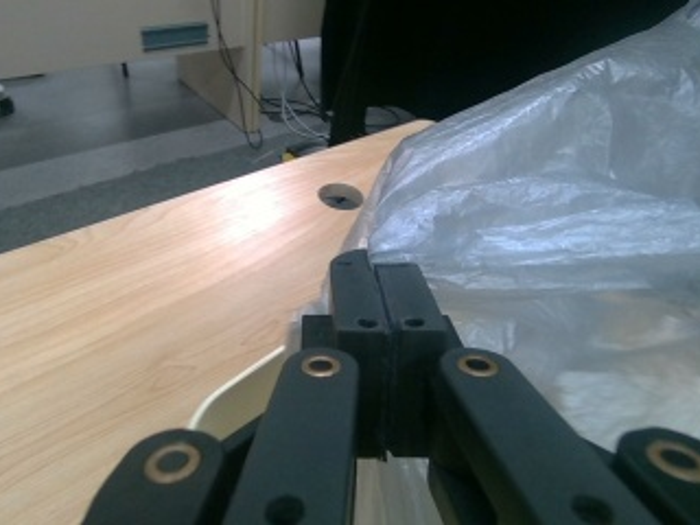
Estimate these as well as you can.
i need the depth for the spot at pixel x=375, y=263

11.2 centimeters

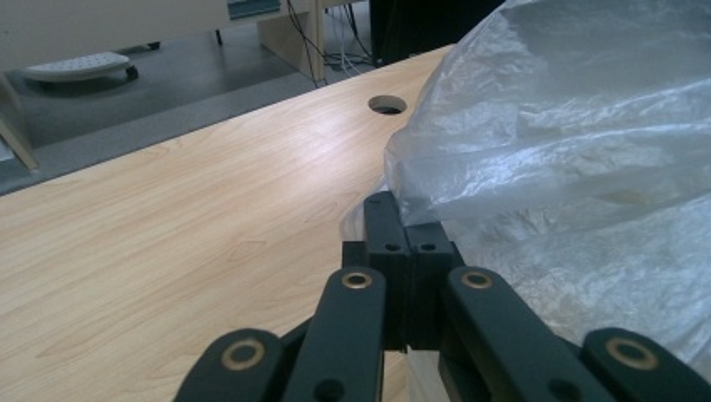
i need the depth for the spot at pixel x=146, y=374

22.1 centimeters

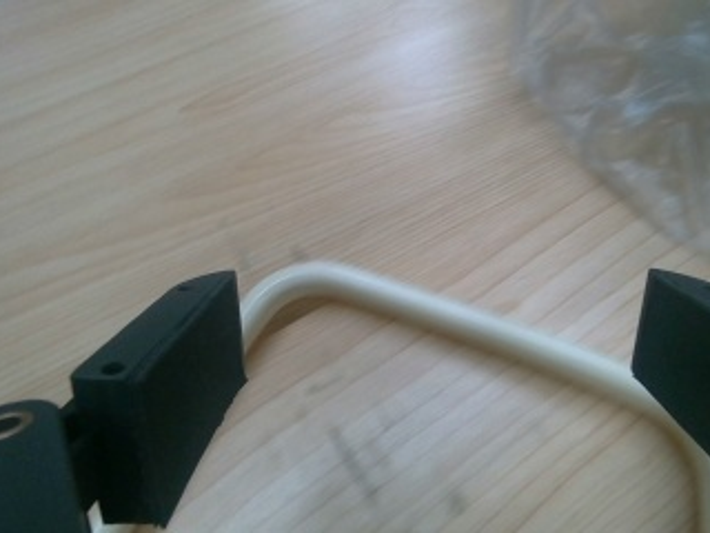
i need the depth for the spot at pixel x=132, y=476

6.3 centimeters

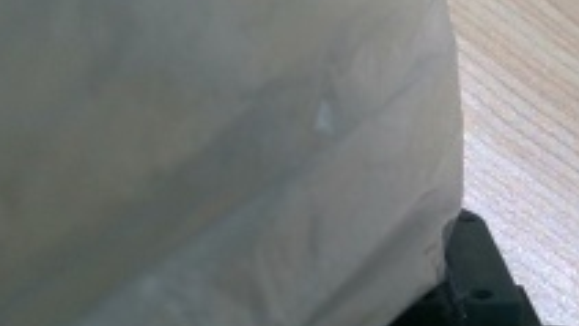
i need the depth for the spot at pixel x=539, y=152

13.9 centimeters

